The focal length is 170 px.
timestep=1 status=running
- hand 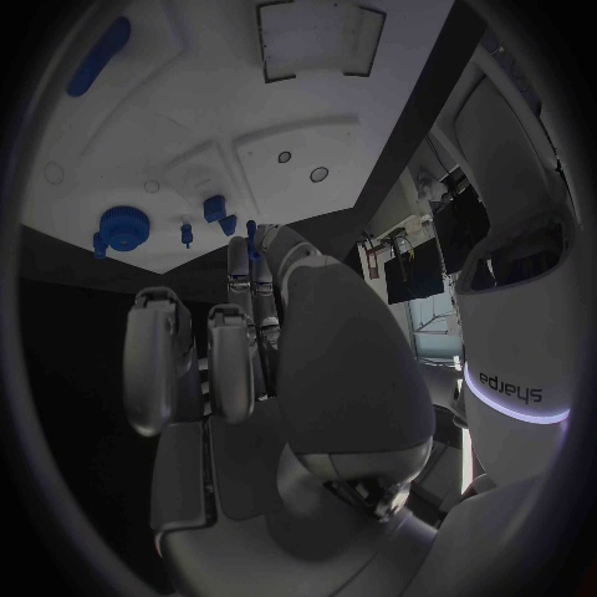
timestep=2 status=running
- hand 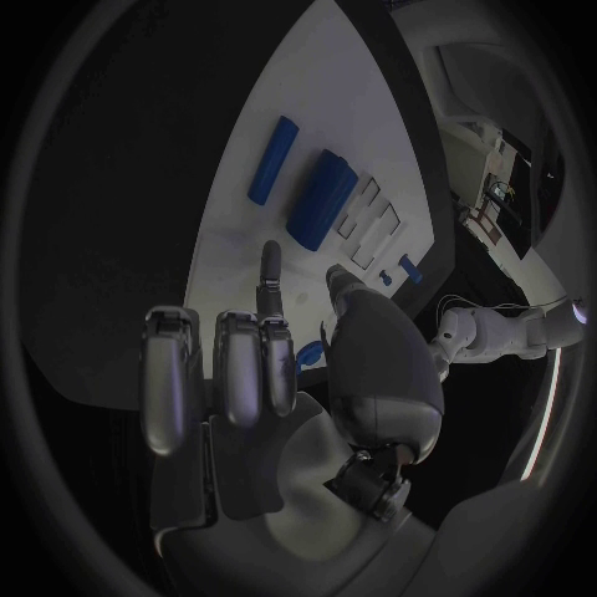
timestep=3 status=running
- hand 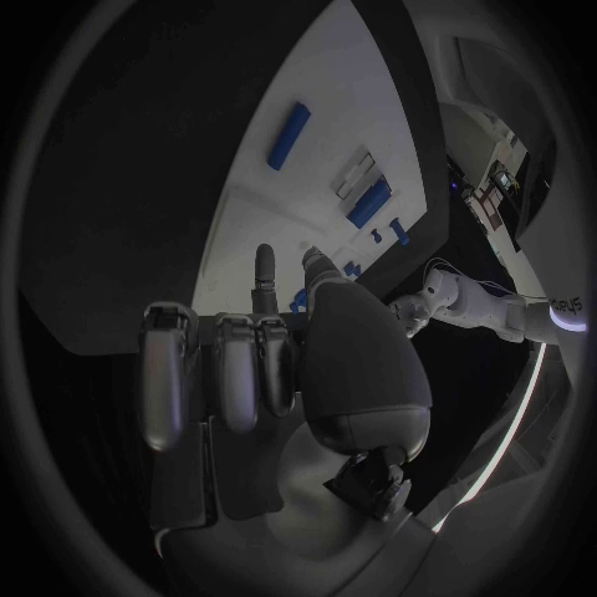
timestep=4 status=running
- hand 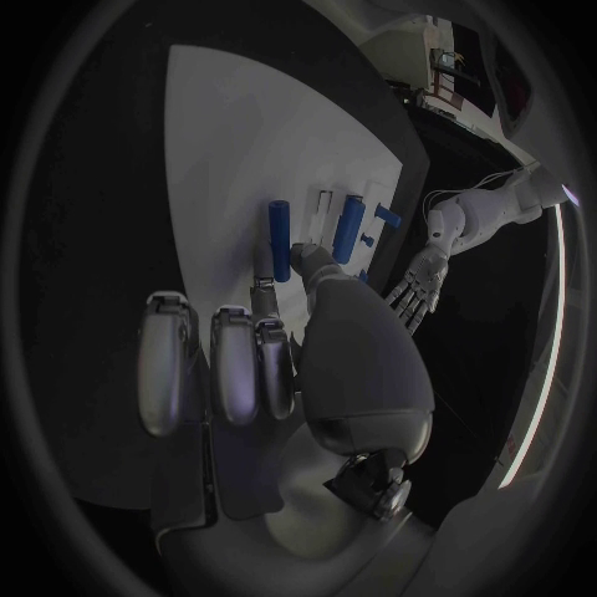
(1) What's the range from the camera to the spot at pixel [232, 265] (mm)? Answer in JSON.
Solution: {"value_mm": 125}
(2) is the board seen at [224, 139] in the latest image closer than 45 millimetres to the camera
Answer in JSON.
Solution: {"value": false}
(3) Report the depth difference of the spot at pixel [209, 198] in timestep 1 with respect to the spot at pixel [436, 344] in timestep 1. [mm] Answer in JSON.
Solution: {"value_mm": -2515}
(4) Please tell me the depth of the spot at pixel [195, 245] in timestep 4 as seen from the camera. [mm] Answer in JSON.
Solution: {"value_mm": 97}
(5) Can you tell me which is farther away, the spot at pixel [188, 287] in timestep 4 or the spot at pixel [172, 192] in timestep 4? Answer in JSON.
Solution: {"value": "spot at pixel [188, 287] in timestep 4"}
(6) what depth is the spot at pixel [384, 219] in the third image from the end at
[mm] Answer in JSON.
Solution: {"value_mm": 160}
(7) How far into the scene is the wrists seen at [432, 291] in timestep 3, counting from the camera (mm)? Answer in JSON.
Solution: {"value_mm": 374}
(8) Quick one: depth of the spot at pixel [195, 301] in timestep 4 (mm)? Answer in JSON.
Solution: {"value_mm": 115}
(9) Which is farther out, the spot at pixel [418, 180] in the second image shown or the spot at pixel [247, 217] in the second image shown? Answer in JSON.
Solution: {"value": "spot at pixel [418, 180] in the second image shown"}
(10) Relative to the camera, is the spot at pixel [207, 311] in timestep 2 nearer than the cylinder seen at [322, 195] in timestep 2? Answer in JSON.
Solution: {"value": false}
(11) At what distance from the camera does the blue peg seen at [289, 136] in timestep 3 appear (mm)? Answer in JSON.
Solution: {"value_mm": 115}
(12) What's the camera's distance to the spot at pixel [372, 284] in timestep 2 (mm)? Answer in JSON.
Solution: {"value_mm": 258}
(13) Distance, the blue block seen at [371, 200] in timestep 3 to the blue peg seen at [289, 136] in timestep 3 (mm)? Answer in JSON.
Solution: {"value_mm": 123}
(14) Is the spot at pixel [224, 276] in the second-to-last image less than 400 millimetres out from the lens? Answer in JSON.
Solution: {"value": true}
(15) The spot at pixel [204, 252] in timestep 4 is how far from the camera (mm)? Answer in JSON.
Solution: {"value_mm": 103}
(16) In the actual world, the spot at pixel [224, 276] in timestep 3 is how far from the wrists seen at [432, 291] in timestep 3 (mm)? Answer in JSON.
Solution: {"value_mm": 505}
